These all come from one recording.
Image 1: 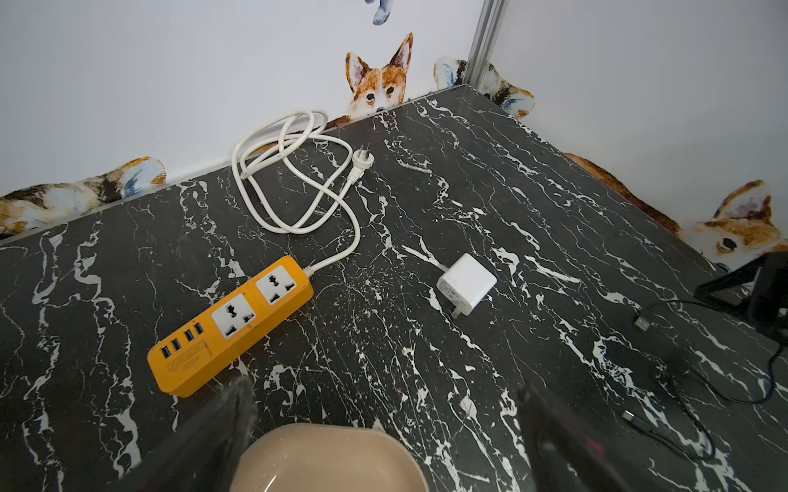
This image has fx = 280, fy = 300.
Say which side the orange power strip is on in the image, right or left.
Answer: left
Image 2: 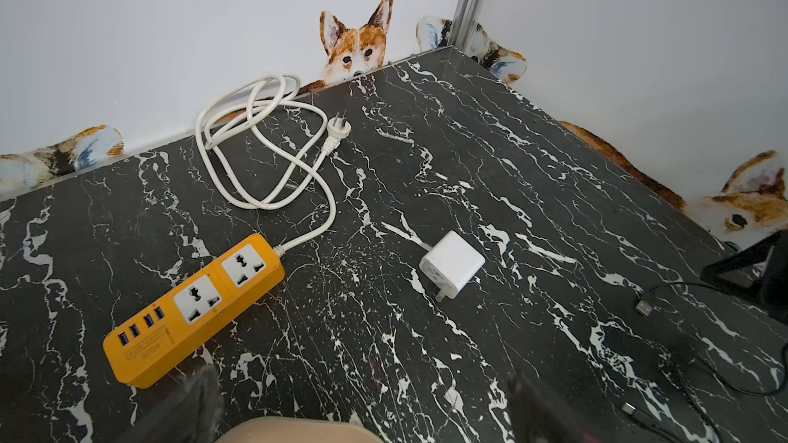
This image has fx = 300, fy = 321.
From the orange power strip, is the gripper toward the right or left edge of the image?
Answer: right
